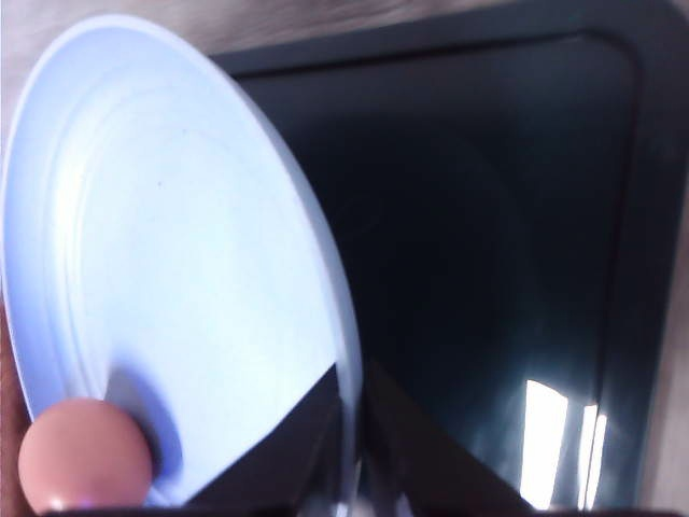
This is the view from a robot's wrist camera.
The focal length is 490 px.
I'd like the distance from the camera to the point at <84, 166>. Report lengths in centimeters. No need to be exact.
19 centimetres or so.

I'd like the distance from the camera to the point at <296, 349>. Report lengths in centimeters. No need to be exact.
14 centimetres or so.

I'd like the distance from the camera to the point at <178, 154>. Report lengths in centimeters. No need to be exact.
16 centimetres or so.

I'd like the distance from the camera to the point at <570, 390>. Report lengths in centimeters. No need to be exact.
13 centimetres or so.

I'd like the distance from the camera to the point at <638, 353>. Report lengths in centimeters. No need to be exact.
12 centimetres or so.

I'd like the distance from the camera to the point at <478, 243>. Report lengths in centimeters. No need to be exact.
15 centimetres or so.

